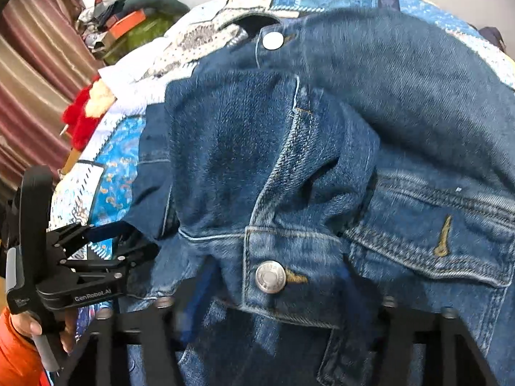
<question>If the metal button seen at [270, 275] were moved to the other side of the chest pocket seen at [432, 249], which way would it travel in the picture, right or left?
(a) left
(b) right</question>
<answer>(b) right</answer>
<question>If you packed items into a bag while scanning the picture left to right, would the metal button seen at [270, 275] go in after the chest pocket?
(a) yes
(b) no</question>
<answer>(b) no</answer>
